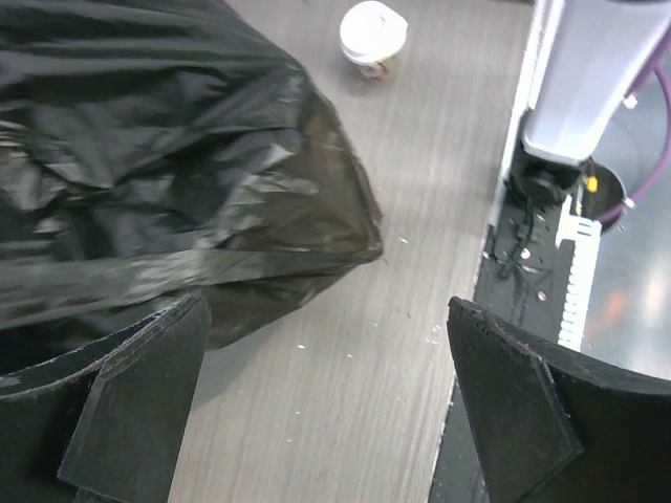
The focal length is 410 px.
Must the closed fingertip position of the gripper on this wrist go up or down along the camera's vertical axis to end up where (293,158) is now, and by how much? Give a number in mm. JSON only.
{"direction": "up", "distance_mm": 64}

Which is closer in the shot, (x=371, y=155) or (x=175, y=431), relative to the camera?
(x=175, y=431)

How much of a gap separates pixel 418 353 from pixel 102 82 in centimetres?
41.9

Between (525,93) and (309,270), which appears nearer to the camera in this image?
(309,270)

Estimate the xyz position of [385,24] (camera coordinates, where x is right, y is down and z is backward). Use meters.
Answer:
(0.058, -0.274, -0.488)

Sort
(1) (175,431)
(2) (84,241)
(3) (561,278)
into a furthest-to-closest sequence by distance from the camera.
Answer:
(3) (561,278) > (2) (84,241) > (1) (175,431)

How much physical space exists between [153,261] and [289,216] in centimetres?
6.7

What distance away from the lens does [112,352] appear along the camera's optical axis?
89 mm

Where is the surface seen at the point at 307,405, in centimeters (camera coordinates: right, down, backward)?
(-3.6, 18.7, -50.9)

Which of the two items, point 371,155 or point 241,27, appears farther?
point 371,155

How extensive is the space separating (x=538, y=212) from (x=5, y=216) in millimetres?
514

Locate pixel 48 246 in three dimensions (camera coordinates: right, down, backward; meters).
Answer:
(-0.187, -0.005, -0.265)

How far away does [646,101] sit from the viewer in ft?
1.672

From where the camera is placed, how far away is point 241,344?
52.7 cm

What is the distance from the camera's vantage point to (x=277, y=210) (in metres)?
0.201

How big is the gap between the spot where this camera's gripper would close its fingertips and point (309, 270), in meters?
0.071

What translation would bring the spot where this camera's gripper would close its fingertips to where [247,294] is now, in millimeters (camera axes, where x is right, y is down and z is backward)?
(-40, 2, -54)

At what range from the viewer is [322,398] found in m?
0.508

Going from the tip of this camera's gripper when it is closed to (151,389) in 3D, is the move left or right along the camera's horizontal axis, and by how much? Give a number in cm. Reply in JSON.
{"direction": "left", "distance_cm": 4.2}

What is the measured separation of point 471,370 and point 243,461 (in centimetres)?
47.1

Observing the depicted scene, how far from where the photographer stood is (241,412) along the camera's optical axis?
517 mm

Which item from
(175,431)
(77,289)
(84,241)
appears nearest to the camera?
(175,431)

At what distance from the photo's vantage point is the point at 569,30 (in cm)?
23.4

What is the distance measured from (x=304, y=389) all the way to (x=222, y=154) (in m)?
0.373

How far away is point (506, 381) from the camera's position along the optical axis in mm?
98

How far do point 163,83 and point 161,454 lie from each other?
0.627 feet

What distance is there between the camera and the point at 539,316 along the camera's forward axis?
0.487 metres
